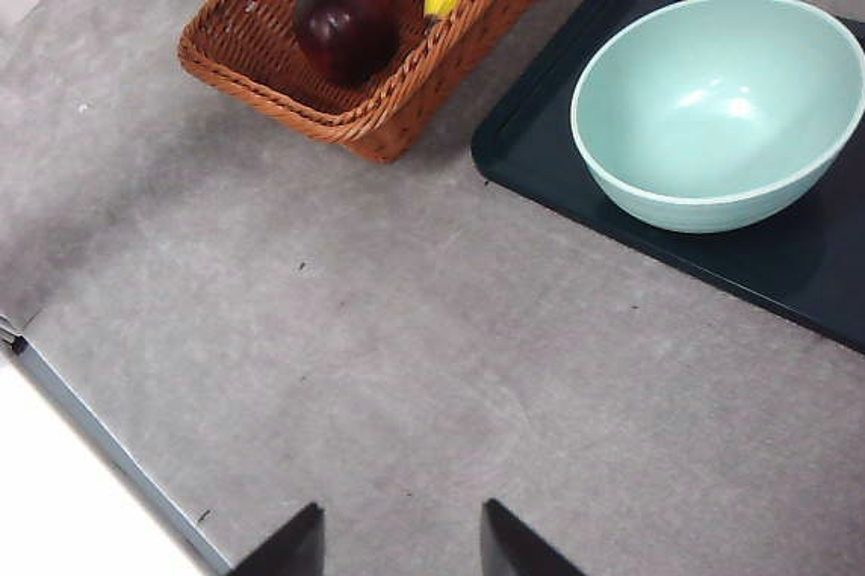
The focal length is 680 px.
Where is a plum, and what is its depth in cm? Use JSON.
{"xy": [344, 34], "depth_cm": 42.8}
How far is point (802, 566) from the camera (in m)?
0.267
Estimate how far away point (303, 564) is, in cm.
10.2
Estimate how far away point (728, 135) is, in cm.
35.1
